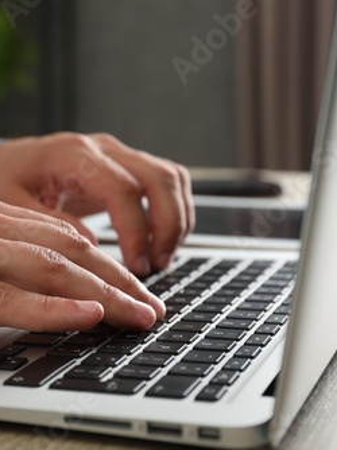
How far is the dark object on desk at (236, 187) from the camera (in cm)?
129.4
